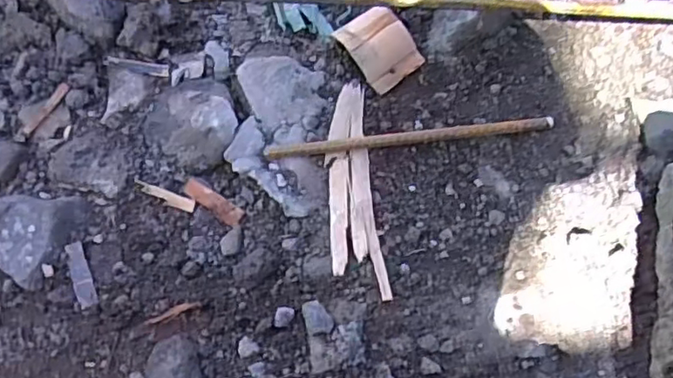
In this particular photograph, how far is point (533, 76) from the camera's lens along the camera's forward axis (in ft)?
1.835

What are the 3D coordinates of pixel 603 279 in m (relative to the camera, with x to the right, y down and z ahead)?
(0.216, 0.073, 0.501)

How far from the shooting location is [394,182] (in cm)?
53.6

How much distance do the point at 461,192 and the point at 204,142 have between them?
225 millimetres

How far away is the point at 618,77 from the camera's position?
55.1 cm

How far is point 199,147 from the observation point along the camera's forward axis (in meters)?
0.528

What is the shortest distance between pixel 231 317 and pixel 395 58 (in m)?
0.268

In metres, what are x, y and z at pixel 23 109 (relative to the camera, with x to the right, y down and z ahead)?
(-0.276, -0.070, 0.544)

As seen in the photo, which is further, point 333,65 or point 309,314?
point 333,65

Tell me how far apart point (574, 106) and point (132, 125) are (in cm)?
38.8

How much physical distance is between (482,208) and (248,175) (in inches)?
7.96

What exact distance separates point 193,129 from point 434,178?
0.212 meters

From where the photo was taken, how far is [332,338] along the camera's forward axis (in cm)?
49.4

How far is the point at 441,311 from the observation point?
1.639 feet

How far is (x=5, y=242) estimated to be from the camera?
509 millimetres

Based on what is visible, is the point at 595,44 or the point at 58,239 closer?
the point at 58,239

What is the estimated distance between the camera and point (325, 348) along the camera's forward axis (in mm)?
498

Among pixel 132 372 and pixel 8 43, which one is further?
pixel 8 43

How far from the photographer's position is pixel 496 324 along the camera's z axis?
1.600 feet

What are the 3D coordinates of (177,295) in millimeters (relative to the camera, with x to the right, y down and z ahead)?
(-132, 88, 511)

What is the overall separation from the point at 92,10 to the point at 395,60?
0.273 m
